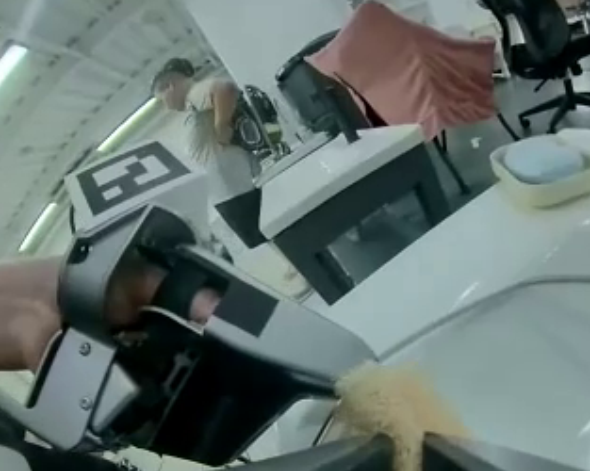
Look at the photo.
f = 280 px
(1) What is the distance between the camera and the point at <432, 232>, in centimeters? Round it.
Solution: Somewhere near 24 centimeters.
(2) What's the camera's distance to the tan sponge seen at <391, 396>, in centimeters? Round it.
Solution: That's 10 centimeters.
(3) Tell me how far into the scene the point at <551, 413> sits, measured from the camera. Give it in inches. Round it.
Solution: 4 inches or so.
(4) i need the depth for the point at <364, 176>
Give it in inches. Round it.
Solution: It's roughly 24 inches from the lens.
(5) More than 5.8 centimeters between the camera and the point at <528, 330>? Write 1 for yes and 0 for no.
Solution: 1
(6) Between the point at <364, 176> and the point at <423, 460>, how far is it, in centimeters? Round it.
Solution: Roughly 58 centimeters in a straight line.
